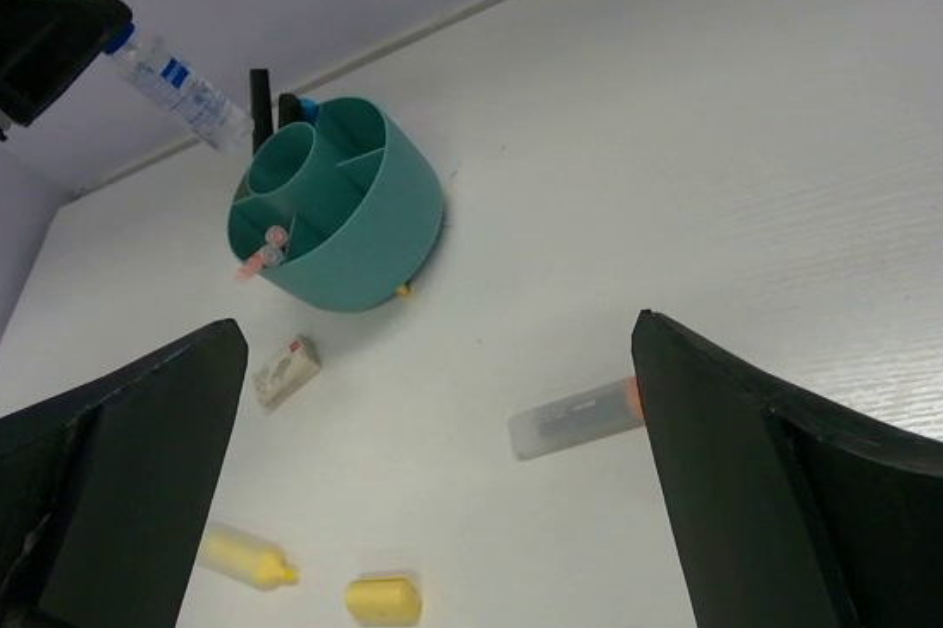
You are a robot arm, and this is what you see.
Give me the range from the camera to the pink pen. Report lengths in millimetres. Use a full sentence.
The distance from the camera to the pink pen is 445 mm.

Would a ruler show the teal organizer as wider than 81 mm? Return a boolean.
true

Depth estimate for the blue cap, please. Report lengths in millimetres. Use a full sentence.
From the viewpoint of this photo, the blue cap is 367 mm away.

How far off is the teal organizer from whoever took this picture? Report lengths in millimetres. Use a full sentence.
The camera sees the teal organizer at a depth of 451 mm.

